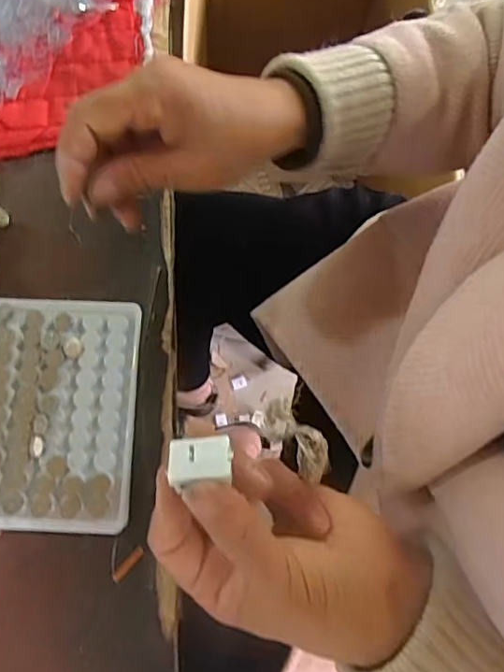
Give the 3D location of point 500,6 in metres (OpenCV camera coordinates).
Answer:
(0.161, -0.215, 0.329)

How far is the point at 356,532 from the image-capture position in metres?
0.27

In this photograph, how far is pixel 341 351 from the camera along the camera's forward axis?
42.0 cm

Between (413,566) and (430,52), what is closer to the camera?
(413,566)

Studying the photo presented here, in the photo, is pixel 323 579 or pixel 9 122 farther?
pixel 9 122

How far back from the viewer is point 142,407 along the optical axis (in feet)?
1.11

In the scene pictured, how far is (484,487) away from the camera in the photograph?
252 mm

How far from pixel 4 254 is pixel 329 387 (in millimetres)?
251

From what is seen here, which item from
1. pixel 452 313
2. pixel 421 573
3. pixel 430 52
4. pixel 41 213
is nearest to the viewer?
pixel 452 313

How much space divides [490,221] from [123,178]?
0.18m

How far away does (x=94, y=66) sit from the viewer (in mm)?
379

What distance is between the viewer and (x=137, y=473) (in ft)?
1.09

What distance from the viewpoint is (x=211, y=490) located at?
0.23 m

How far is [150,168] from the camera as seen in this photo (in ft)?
0.86

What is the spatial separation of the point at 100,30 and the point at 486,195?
0.32 meters

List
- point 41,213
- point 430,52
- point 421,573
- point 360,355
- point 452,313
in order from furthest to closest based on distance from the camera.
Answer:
1. point 360,355
2. point 41,213
3. point 430,52
4. point 421,573
5. point 452,313

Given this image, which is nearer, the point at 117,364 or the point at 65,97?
the point at 117,364

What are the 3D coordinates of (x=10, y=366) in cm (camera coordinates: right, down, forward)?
(-14.8, 1.7, 32.3)

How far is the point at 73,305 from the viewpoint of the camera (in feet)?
1.08

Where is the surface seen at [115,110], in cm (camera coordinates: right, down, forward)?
(-6.5, -10.8, 23.7)

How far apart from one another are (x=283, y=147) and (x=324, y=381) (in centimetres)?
18.4

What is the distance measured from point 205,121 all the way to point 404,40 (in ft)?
0.49

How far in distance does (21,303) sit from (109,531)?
14.4cm
